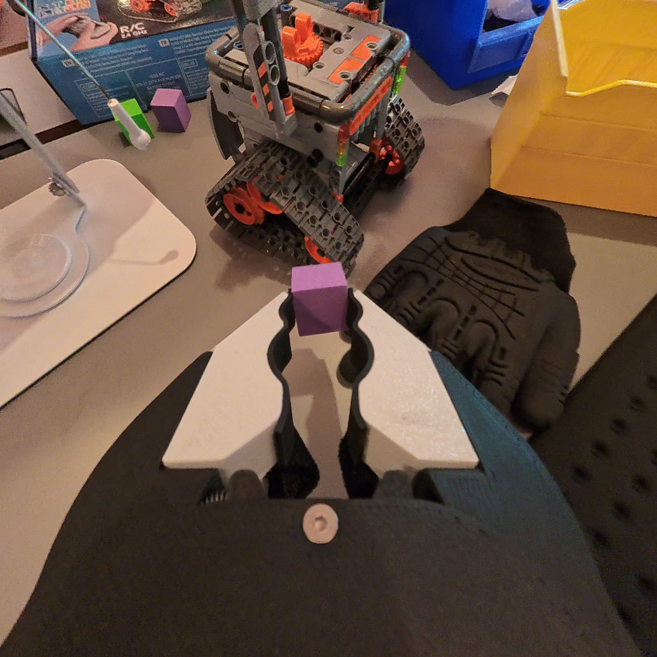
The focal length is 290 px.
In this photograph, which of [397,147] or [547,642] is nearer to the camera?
[547,642]

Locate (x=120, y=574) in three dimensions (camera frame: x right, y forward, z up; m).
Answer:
(-0.031, 0.044, -0.037)

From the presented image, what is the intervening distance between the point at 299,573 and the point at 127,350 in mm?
228

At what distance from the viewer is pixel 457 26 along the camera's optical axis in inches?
11.16

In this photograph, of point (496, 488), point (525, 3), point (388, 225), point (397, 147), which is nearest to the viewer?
point (496, 488)

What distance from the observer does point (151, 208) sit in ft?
0.849

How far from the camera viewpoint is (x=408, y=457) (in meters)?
0.064

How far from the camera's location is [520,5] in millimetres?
319

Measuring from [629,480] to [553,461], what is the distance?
4.0 cm

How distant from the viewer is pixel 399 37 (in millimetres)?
171

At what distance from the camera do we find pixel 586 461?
180mm

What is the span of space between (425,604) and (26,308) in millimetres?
309

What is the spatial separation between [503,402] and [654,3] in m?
0.310

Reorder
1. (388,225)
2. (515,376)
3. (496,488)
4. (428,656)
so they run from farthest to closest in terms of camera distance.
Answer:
(388,225) → (515,376) → (496,488) → (428,656)

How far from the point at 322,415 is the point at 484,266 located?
0.165 metres

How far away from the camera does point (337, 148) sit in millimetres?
163

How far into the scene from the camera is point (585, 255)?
0.255 metres

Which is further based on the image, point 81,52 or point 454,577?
point 81,52

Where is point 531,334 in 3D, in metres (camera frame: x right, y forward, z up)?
(0.136, 0.196, -0.003)

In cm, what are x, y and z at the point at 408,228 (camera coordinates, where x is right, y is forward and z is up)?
(7.3, 26.2, 9.2)

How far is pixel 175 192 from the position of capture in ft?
0.885

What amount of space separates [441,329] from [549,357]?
2.95 inches
